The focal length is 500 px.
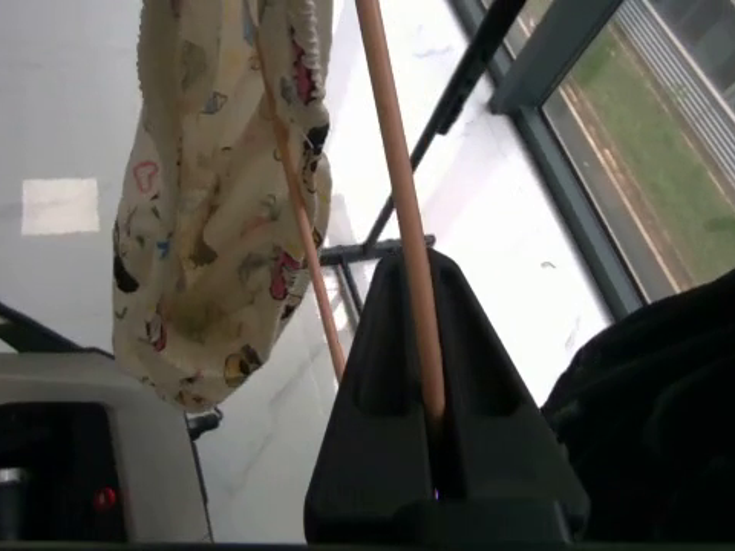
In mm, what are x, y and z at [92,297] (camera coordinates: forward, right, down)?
(985, -547, 45)

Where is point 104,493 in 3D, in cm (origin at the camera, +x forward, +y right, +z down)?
(71.0, -37.9, 31.6)

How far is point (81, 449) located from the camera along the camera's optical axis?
71.3cm

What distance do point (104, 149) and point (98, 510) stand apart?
0.80 m

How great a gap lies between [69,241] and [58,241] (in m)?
0.02

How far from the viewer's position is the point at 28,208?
101.5cm

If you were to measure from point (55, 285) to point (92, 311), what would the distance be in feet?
0.29

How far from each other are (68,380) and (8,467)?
5.54 inches

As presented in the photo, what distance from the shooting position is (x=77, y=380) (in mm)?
726

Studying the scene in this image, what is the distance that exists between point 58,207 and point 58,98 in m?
0.30

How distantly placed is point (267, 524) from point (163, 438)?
329 millimetres

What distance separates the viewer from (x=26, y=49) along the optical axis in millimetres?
1176

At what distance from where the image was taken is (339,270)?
1323mm

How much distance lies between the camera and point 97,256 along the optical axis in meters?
1.03

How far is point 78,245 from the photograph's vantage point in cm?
102.0

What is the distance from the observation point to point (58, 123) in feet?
3.69

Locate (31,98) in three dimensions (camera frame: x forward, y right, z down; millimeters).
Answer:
(1124, -766, -404)

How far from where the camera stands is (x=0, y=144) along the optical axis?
3.448 ft
